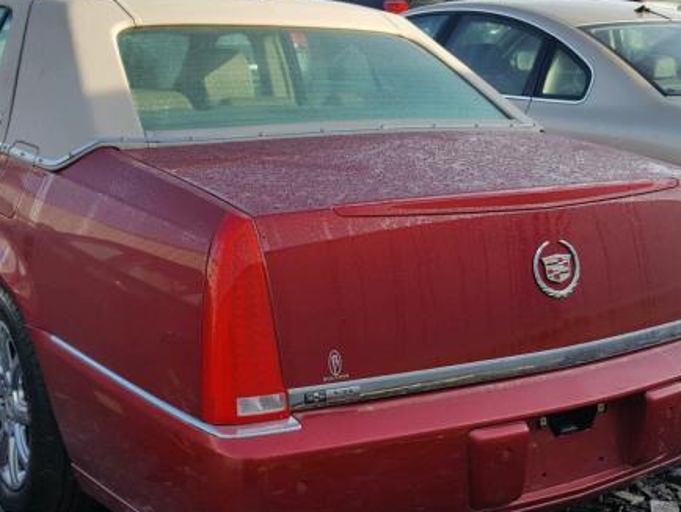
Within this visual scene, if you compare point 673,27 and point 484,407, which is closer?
point 484,407

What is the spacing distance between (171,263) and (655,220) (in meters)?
1.27

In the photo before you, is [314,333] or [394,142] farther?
[394,142]

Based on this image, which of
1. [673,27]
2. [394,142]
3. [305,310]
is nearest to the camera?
[305,310]

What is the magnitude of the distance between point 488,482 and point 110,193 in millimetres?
1172

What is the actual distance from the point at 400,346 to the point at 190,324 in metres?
0.48

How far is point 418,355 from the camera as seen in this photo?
8.12 feet

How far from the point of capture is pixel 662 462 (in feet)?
9.61

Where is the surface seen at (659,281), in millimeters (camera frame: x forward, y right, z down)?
(2847, 827, 68)

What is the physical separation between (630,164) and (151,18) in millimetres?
1528

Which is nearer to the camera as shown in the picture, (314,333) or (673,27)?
(314,333)

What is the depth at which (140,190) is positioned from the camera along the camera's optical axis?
265cm

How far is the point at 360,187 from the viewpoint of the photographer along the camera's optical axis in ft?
8.52

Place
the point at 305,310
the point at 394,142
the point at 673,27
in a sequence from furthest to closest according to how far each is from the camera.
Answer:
the point at 673,27
the point at 394,142
the point at 305,310

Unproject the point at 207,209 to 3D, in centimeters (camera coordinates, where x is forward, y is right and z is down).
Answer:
(243, -30, -10)

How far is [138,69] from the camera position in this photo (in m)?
3.25

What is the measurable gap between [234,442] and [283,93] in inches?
59.0

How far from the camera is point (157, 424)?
7.98 ft

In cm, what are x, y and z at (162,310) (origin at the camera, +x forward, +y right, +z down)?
(243, -40, 12)

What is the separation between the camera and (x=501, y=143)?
10.8 feet

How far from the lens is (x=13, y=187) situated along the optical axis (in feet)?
10.4

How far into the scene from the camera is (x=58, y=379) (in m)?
2.87

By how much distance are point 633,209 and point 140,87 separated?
4.76 feet
